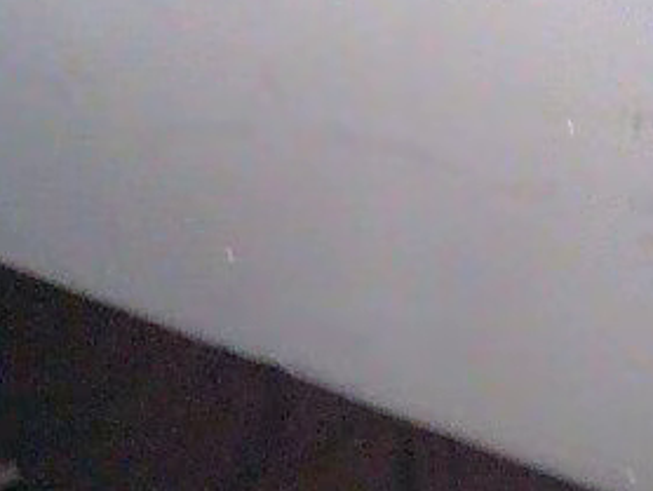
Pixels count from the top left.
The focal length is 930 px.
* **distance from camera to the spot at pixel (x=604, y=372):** 0.488 m
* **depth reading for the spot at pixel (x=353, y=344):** 0.596 m
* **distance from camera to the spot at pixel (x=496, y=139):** 0.474 m
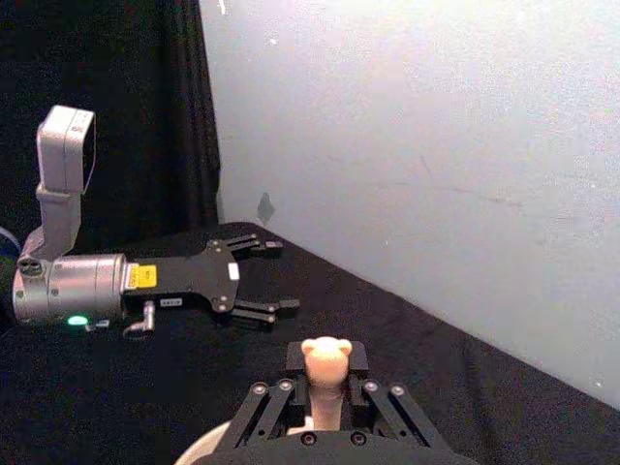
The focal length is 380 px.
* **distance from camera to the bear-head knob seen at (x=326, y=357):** 0.145 m
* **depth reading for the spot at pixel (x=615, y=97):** 0.327 m
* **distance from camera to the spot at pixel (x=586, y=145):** 0.350 m
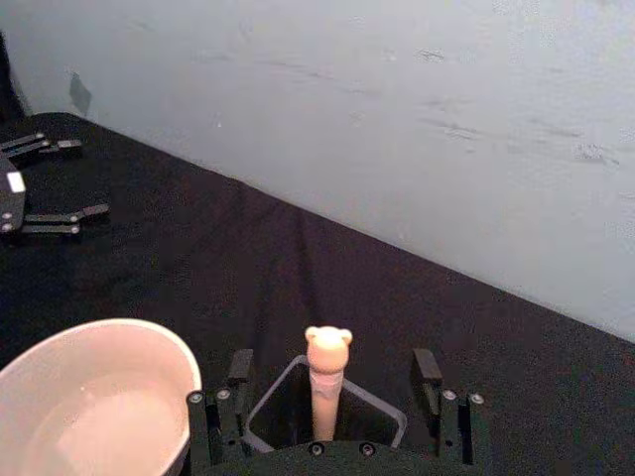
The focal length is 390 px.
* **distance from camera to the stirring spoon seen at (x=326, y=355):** 0.162 m
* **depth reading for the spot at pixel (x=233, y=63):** 0.483 m
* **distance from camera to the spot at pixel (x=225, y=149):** 0.567 m
